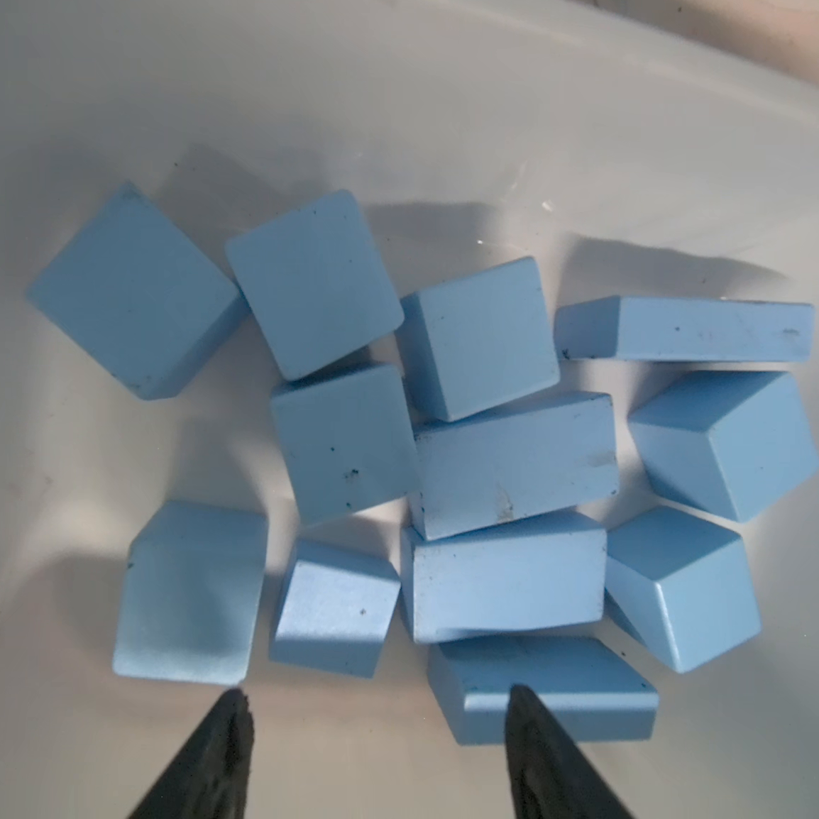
Would a 20 mm advance of the TCP along its approach vector fall short of the blue cube located at (138, 297)? Write 1 for yes and 0 for no. Answer: 1
how far left-right is the blue cube located at (138, 297) relative to the hand
I need it in millimetres. No need to be exact. Positive means right. Answer: -49
Say whether I should move up or down, in my camera's view, to point at the blue cube located at (138, 297). Answer: up
